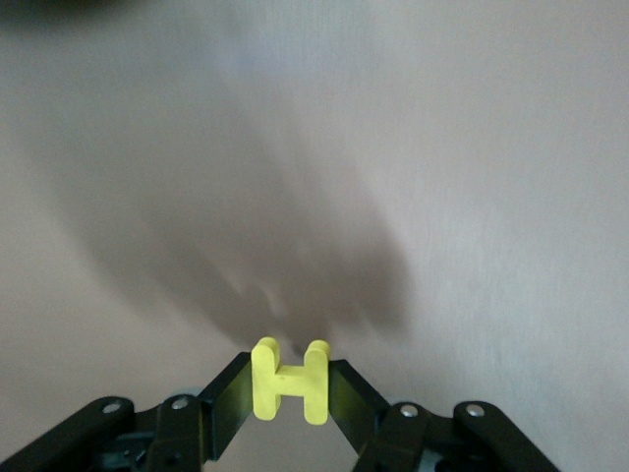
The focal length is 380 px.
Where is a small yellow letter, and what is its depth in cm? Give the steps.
Pixel: (305, 381)
Edges: (253, 379), (327, 382)
Size in the image = √((327 − 253)² + (382 − 379)²) = 74 px
Actual size ≈ 2.9 cm
Distance from the camera = focal length × actual size / size in the image = 380 × 2.9 / 74 = 14.9 cm
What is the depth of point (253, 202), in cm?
16.2
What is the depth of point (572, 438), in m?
0.173
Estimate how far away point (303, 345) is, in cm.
17.5
